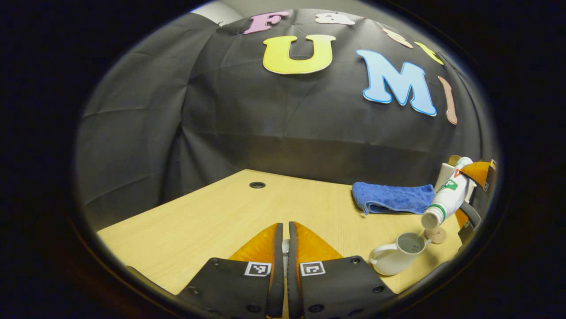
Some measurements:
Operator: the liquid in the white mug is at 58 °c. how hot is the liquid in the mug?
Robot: it's at 58 °c.
Operator: Depth check: which is nearer the camera, the spot at pixel (259, 229) or the spot at pixel (271, 100)?
Robot: the spot at pixel (259, 229)
Operator: Estimate depth: the spot at pixel (327, 199). Round it.
Robot: 46 cm
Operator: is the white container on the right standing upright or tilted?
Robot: it's tilted over towards the mug.
Operator: Work out which of the folded blue cloth @ (391, 198) and the wooden table @ (199, 222) is closer to the camera.
Robot: the wooden table
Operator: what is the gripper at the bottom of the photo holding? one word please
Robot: nothing
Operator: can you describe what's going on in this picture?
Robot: a fisheye view looks over a light wooden table with a blue cloth and a white mug on it, and a gripper with orange fingers at the bottom. on the right, another gripper with orange fingers holds a white bottle or cup tilted over the mug. behind the table hangs a dark cloth with big colourful letters on it.
Operator: For the log: distance between the wooden table @ (199, 222) and the spot at pixel (300, 117)? Round it.
Robot: 54 cm
